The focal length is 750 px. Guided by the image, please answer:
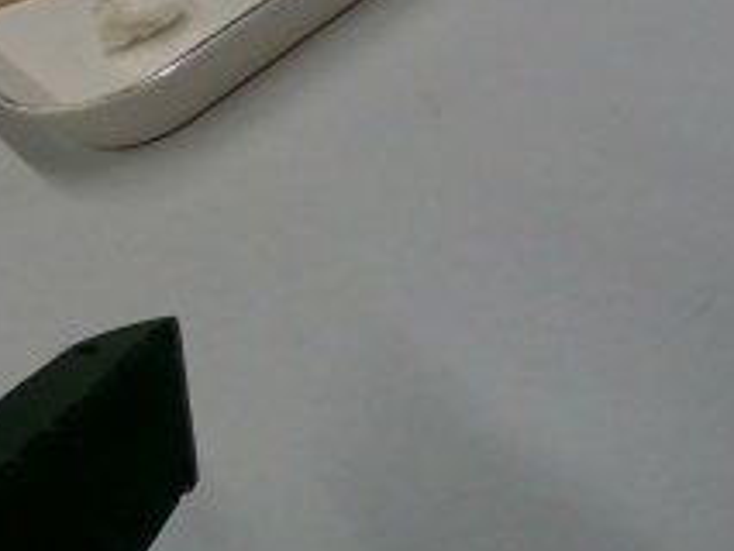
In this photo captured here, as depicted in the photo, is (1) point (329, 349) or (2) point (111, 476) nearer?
(2) point (111, 476)

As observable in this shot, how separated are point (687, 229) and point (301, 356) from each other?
0.075 meters

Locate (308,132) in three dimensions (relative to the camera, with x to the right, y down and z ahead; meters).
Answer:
(-0.013, -0.033, 0.180)

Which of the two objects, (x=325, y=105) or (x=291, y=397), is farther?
(x=325, y=105)

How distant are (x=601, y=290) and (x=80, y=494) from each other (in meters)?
0.091

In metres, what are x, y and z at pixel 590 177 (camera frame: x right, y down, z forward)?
(0.046, -0.020, 0.148)

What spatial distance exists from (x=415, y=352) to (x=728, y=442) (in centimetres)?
5.5

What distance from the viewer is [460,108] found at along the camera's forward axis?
171mm

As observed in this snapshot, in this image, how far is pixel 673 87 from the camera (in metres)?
0.157

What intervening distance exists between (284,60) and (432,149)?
58 millimetres

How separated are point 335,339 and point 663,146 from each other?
7.7 cm

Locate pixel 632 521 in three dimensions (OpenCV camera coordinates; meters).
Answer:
(0.039, 0.036, 0.104)

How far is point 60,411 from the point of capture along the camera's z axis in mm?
71

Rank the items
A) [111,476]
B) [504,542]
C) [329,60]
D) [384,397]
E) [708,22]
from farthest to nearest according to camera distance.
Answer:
[329,60]
[708,22]
[384,397]
[504,542]
[111,476]

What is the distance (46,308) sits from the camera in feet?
0.548

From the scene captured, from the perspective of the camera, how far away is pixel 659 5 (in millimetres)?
175

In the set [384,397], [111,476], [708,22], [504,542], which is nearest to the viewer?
[111,476]

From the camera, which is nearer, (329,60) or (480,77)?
(480,77)

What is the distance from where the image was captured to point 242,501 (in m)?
0.125

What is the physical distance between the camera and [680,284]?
0.414ft

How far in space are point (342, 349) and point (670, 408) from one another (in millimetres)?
58

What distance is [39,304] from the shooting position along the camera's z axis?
16.8cm

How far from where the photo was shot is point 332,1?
200 millimetres
